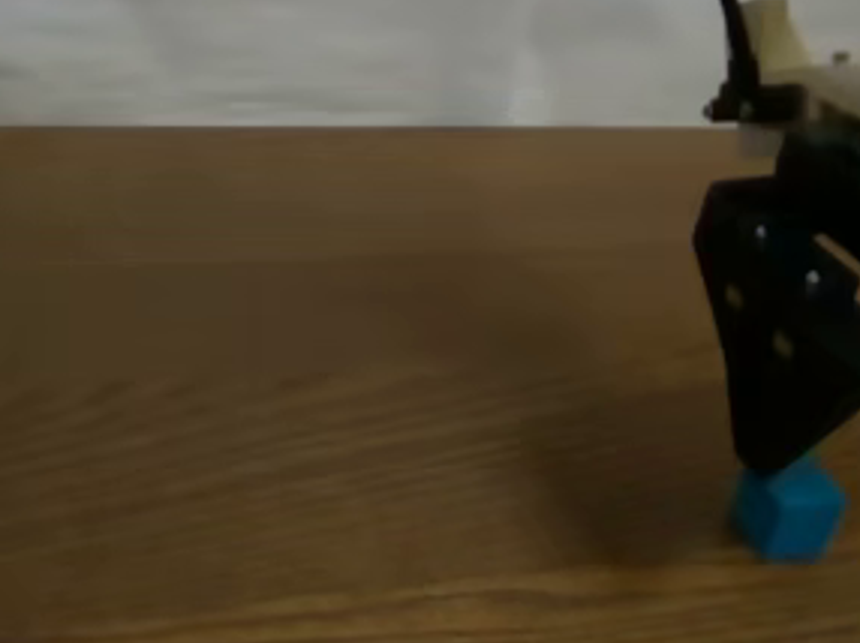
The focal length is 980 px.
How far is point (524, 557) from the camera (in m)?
0.340
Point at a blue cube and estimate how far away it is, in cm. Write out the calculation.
Position in the image: (789, 509)
Edges: (735, 509), (843, 509)
Span in the image = 843 - 735 = 108 px
Physical span ≈ 3.7 cm
Depth = focal length * physical span / span in the image = 980 * 3.7 / 108 = 33.6 cm
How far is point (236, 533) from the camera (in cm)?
33.7
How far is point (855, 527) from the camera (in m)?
0.368
